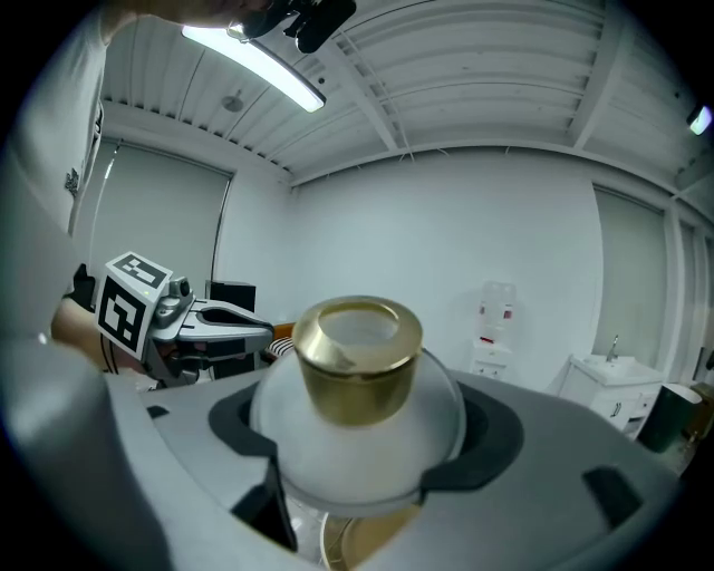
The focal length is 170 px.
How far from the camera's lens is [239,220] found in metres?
2.195

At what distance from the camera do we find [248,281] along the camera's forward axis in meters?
2.447

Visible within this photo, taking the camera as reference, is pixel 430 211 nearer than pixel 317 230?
Yes

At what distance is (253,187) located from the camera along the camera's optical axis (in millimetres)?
2266

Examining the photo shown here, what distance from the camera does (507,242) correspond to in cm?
126.9

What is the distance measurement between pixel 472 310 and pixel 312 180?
3.126 meters

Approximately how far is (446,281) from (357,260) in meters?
1.089

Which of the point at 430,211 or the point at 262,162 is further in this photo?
the point at 262,162

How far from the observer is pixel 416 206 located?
1756 millimetres

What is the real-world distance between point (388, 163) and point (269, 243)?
2.260 meters

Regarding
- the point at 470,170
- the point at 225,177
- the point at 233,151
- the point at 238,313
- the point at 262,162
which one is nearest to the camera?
the point at 238,313

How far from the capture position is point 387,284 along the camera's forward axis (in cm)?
191.1

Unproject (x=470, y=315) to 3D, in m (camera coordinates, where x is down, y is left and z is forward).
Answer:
(0.288, -1.072, 1.441)

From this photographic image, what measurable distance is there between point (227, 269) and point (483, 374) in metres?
3.292

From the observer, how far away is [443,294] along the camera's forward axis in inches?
62.55

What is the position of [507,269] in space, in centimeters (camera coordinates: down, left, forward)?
(-14.7, -137.9, 127.1)

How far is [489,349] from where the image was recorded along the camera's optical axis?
1.072m
